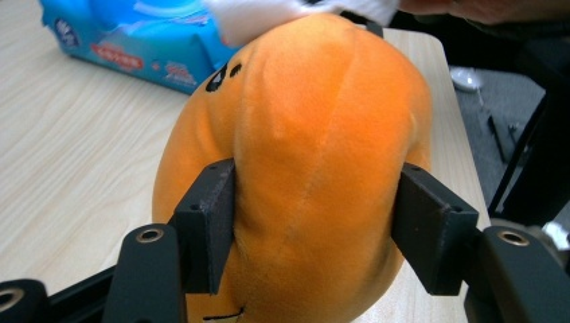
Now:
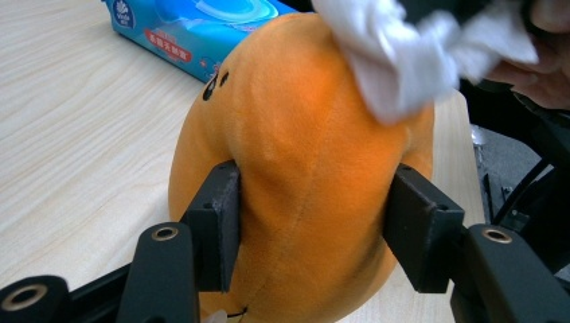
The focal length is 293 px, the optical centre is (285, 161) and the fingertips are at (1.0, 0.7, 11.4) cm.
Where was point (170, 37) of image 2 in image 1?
[116, 46]
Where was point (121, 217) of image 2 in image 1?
[94, 240]
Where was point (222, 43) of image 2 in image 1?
[170, 42]
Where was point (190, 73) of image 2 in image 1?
[147, 79]
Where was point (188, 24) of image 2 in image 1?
[129, 29]
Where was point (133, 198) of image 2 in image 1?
[105, 218]
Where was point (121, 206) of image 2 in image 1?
[94, 228]
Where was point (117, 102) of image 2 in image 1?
[78, 125]
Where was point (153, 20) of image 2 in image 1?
[95, 33]
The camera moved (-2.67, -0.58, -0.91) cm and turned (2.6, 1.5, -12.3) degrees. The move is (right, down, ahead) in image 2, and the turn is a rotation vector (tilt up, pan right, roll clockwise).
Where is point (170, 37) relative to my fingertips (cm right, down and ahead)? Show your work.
In image 1: (116, 46)
Lens distortion: small
Corrected for the turn = (116, 46) rotated by (-2.6, -1.5, 12.3) degrees = (136, 26)
Disparity in x = 136 - 170 = -34 px
Pixels from centre = 136 - 285 = -149 px
Depth = (focal length × move right - pixels from centre × move ahead) / disparity = (293 × (-2.67) - (-149) × (-0.91)) / (-34) = (-782.31 - 135.59) / (-34) = -917.9 / (-34) = 27.0 cm
Right of the camera ≈ -10.7 cm
Down from the camera ≈ -11.6 cm
From the fingertips = (right, down, depth) - fingertips = (-10.7, -11.6, 27.0) - (1.0, 0.7, 11.4) = (-11.7, -12.3, 15.6) cm
Between the fingers? no
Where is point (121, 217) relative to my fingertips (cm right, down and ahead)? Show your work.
In image 1: (94, 240)
Lens distortion: small
Corrected for the turn = (94, 240) rotated by (-2.6, -1.5, 12.3) degrees = (67, 211)
Disparity in x = 67 - 121 = -54 px
Pixels from centre = 67 - 285 = -218 px
Depth = (focal length × move right - pixels from centre × move ahead) / disparity = (293 × (-2.67) - (-218) × (-0.91)) / (-54) = (-782.31 - 198.38) / (-54) = -980.69 / (-54) = 18.2 cm
Right of the camera = (x - centre x) × depth / focal length = (121 - 285) × 18.2 / 293 = -10.2 cm
Down from the camera = (y - centre y) × depth / focal length = (217 - 161) × 18.2 / 293 = 3.5 cm
From the fingertips = (right, down, depth) - fingertips = (-10.2, 3.5, 18.2) - (1.0, 0.7, 11.4) = (-11.2, 2.8, 6.8) cm
Between the fingers? no
